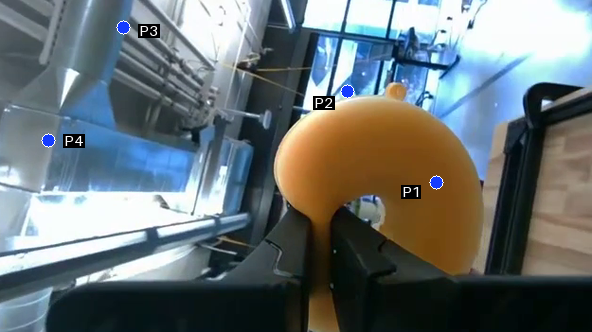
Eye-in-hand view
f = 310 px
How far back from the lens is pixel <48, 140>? Approx. 154cm
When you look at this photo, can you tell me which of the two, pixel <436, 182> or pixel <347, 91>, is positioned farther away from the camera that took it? Pixel <347, 91>
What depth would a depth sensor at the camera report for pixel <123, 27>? Approx. 182cm
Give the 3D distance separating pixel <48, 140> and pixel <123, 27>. Approx. 79cm
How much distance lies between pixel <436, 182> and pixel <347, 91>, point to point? Approx. 484cm
